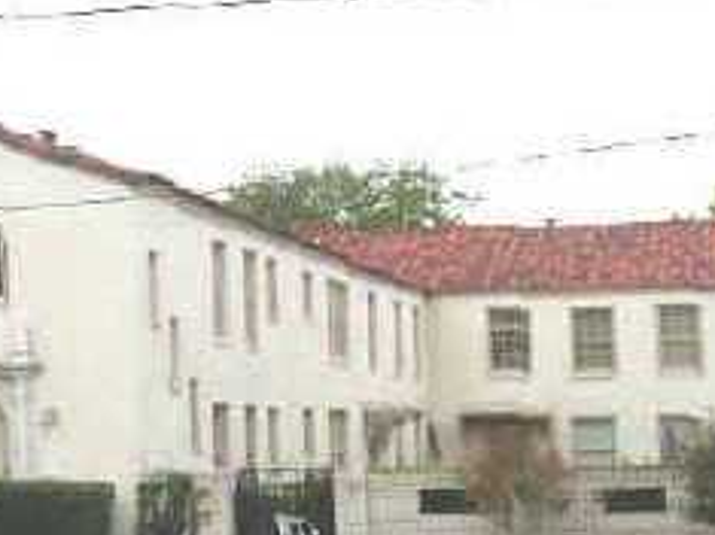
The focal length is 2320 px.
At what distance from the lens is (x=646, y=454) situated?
49.0 meters

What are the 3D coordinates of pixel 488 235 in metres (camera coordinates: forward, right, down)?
(53.44, 2.99, -0.73)

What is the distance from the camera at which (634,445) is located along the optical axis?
4935cm

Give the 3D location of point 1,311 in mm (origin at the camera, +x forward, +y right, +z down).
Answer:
(32406, -4991, 618)

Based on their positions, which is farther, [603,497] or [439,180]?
[439,180]

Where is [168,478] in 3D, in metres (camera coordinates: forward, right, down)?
(31.95, -2.60, 2.92)

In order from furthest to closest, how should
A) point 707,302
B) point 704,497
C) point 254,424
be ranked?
point 707,302 → point 254,424 → point 704,497

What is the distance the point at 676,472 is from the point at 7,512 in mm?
8806

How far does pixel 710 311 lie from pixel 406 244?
778 cm

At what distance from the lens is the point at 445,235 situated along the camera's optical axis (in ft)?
176

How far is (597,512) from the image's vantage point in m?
31.0

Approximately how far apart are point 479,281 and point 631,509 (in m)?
20.3

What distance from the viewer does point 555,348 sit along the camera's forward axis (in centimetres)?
5027

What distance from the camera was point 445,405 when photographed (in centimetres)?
5085

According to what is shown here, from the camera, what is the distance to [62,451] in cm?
3217

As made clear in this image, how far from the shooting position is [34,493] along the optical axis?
1163 inches

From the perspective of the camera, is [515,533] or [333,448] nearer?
[515,533]

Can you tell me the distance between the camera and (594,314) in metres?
50.1

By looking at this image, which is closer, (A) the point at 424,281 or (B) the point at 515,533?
(B) the point at 515,533

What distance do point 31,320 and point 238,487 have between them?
3.74m

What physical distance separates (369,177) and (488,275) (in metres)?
28.5

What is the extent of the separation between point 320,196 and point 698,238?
96.1 ft

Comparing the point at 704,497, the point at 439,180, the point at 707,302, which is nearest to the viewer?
the point at 704,497
